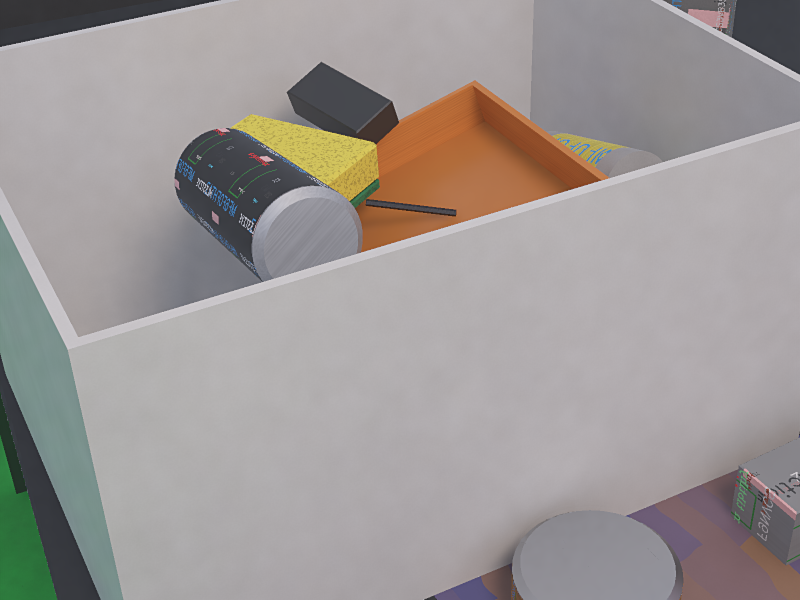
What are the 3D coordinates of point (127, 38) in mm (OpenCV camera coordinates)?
(-160, -153, 755)

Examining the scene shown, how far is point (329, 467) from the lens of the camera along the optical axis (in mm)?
591

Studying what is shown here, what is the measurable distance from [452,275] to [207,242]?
32.6 cm

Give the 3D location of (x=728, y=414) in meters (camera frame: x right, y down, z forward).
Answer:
(0.182, 0.064, 0.714)

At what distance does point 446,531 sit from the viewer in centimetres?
65.3

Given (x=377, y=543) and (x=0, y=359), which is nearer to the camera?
(x=377, y=543)

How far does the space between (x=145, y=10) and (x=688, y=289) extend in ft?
2.818

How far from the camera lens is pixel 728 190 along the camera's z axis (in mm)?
620

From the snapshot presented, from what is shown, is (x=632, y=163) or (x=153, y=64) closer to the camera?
(x=632, y=163)

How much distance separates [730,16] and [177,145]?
0.358m

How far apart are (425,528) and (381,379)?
105 millimetres

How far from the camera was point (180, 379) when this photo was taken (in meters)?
0.525

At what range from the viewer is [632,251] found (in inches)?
24.05

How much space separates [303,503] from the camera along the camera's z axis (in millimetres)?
595

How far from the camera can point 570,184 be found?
27.36 inches

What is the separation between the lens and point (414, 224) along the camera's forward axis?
2.372 feet

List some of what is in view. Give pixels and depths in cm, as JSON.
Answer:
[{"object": "can", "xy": [264, 205], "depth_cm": 56.6}, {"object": "box", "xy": [342, 105], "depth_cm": 75.7}]

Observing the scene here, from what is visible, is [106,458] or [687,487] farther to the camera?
[687,487]
